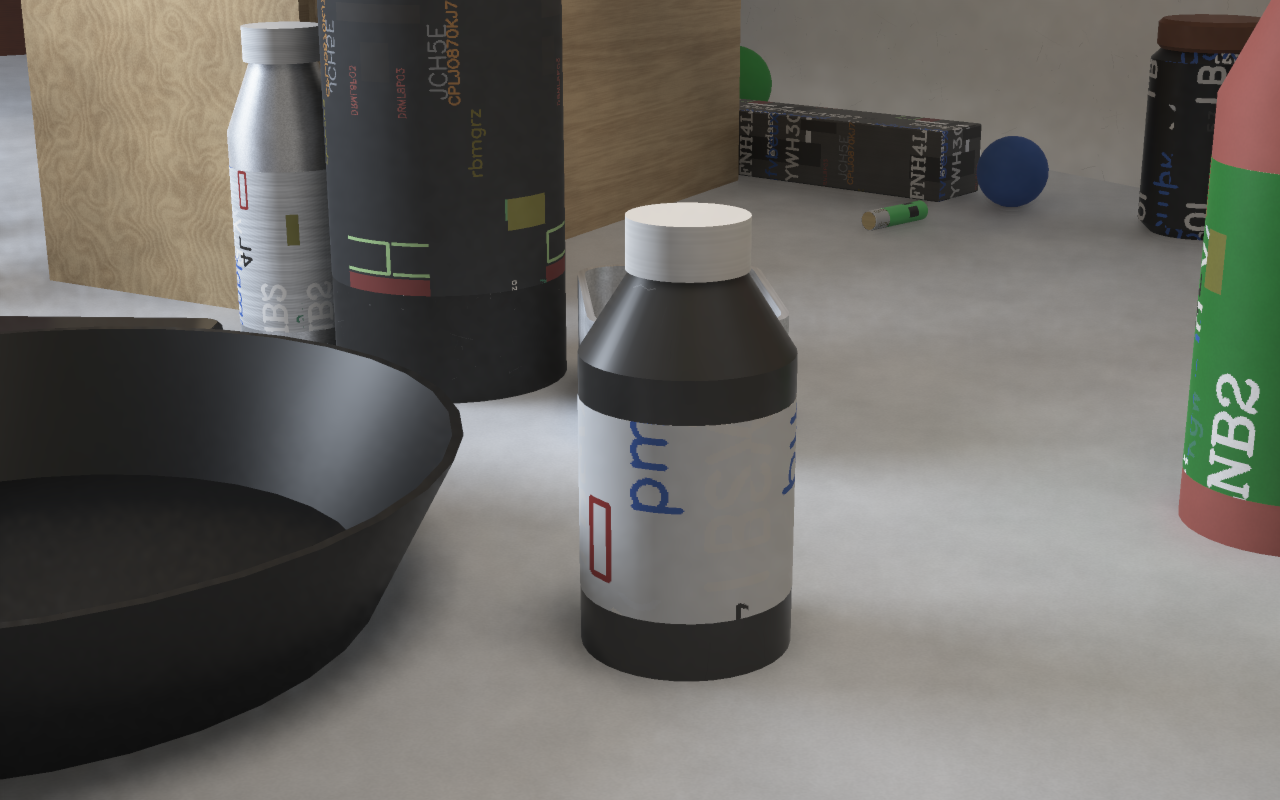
The ball located at <1012, 171> appears at a camera distance of 97 centimetres.
For the box located at <859, 150> versus the bottle located at <281, 185>, closer to the camera is the bottle.
The image puts the battery located at <894, 215> at a depth of 93 centimetres.
When the surface at <408, 789> and the surface at <491, 137> are compared by distance to the camera, the closer is the surface at <408, 789>.
Measured in 3D, the distance from the ball located at <1012, 171> to the bottle located at <281, 185> is 46 centimetres.
The distance between the lens and the surface at <449, 371> is 63 centimetres.
In this image, the depth of the surface at <427, 7> is roughly 59 centimetres.
